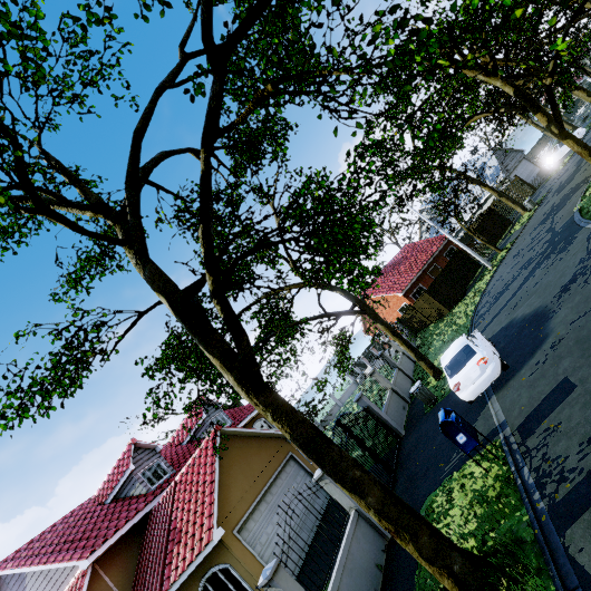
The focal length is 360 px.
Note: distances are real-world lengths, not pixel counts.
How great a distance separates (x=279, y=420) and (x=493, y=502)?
15.4 feet

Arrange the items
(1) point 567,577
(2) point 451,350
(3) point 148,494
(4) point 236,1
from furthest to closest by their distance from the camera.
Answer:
1. (3) point 148,494
2. (2) point 451,350
3. (4) point 236,1
4. (1) point 567,577

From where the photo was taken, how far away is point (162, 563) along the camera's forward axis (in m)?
13.0

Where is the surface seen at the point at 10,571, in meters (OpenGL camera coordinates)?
(-11.99, -11.64, -15.57)

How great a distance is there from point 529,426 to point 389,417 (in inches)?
330

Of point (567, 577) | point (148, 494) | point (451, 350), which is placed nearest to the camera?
point (567, 577)

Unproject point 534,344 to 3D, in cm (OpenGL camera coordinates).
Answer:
(729, -147, -1064)

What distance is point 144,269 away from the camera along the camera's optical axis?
23.1 ft

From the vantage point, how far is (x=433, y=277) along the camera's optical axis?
3567 cm

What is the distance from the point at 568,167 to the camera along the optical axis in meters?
29.5

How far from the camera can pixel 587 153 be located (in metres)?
14.8

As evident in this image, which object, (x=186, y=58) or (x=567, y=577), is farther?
(x=186, y=58)

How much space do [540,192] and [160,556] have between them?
38982 millimetres

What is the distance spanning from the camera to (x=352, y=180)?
780 centimetres

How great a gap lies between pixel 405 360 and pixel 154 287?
2077 centimetres

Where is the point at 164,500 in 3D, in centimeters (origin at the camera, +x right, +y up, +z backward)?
(-566, -888, -1577)

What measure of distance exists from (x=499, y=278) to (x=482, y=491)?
57.5 feet

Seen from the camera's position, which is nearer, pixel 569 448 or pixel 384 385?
pixel 569 448

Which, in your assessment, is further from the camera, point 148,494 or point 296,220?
point 148,494

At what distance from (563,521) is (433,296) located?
77.7 ft

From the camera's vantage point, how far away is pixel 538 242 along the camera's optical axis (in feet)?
64.3

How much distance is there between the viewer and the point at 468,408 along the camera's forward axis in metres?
11.4

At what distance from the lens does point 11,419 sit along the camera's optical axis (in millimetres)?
7310
